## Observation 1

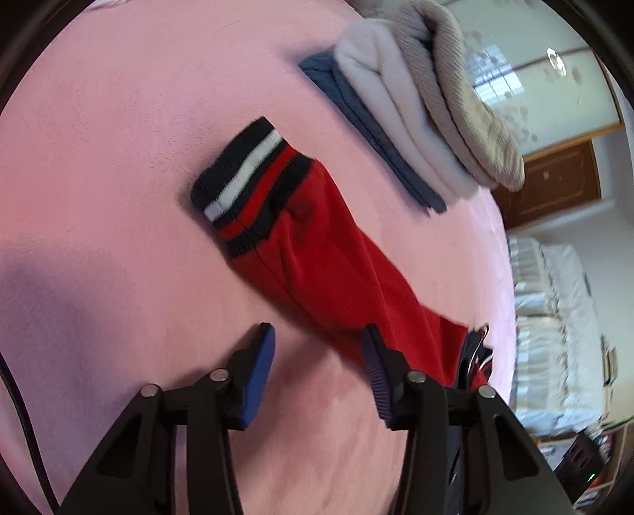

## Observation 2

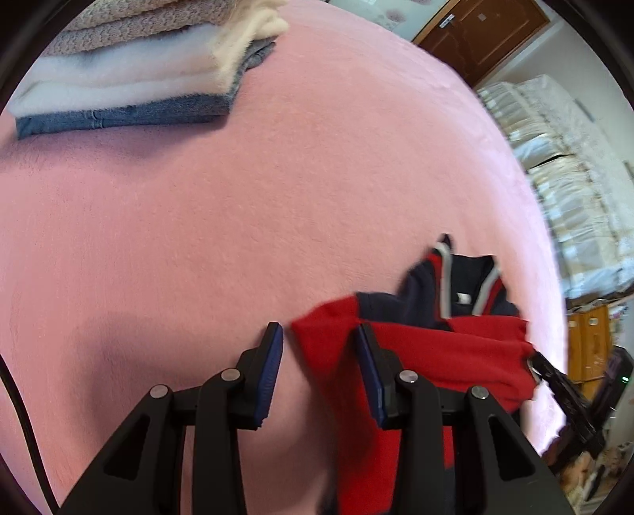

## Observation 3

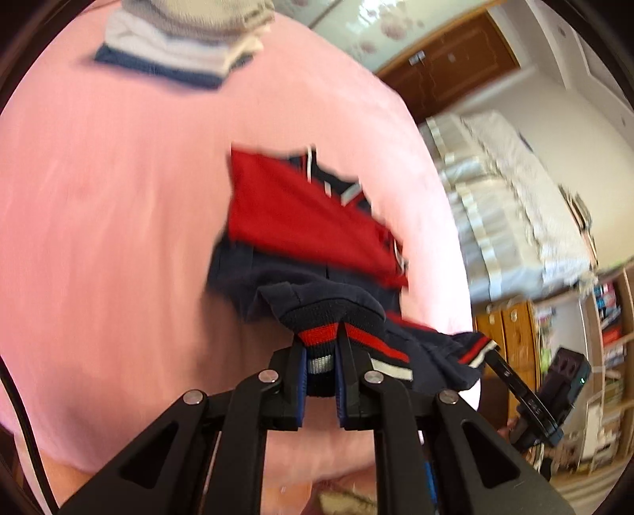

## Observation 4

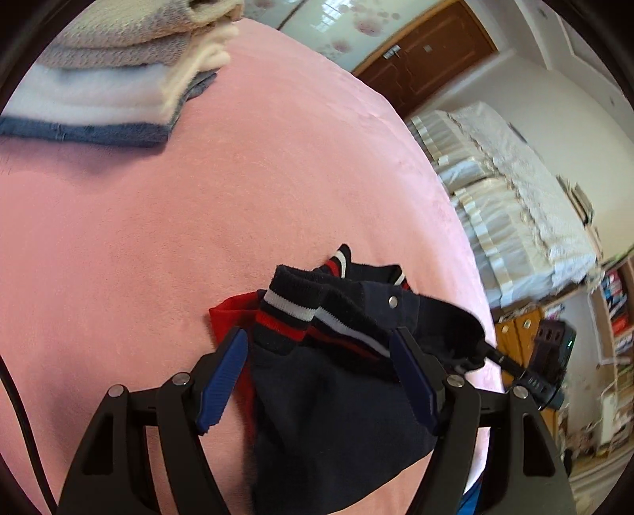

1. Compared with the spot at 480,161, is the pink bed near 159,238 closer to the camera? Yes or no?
Yes.
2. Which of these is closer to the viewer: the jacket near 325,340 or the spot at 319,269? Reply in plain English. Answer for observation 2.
I'd say the jacket near 325,340.
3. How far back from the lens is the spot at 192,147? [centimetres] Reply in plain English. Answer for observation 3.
Its depth is about 24.2 cm.
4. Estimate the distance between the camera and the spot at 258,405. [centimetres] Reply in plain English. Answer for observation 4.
Estimated at 13.7 cm.
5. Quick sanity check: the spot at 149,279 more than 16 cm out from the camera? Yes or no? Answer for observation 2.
No.
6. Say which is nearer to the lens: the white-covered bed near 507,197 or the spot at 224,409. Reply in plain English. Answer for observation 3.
The spot at 224,409, by the look of it.
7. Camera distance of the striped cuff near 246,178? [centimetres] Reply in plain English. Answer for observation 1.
Somewhere near 9.7 cm.
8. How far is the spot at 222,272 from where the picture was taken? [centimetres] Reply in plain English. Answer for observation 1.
It's about 10.8 cm away.
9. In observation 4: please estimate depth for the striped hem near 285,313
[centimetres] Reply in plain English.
Around 13.8 cm.
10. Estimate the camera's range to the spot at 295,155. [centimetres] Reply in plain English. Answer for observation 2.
About 17.5 cm.
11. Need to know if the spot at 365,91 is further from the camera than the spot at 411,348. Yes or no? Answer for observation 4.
Yes.
